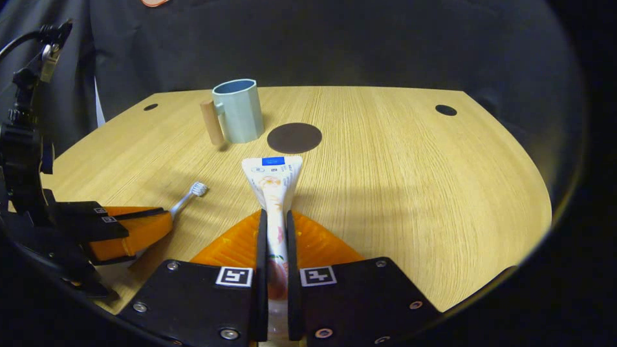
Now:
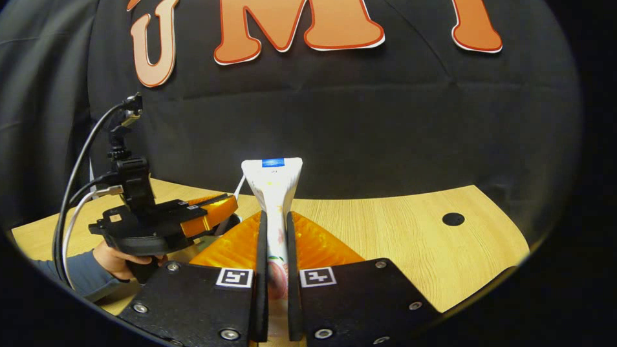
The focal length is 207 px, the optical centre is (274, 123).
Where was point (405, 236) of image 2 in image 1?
[401, 115]
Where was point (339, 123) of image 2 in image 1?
[334, 14]
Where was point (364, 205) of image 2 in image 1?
[361, 92]
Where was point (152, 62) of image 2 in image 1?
out of view
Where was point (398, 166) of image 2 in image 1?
[388, 56]
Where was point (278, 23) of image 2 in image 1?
out of view
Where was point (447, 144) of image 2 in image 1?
[430, 42]
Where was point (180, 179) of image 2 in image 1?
[190, 86]
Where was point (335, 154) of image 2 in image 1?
[332, 41]
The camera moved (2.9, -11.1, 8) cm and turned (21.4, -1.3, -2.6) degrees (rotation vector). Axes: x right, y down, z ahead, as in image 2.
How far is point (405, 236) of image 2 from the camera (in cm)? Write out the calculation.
Match in image 1: (401, 115)
Lens distortion: too large to triangulate
Depth by eye ≈ 27.6 cm
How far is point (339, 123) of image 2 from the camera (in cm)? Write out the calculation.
Match in image 1: (334, 14)
Lens distortion: too large to triangulate
Depth by eye ≈ 39.5 cm
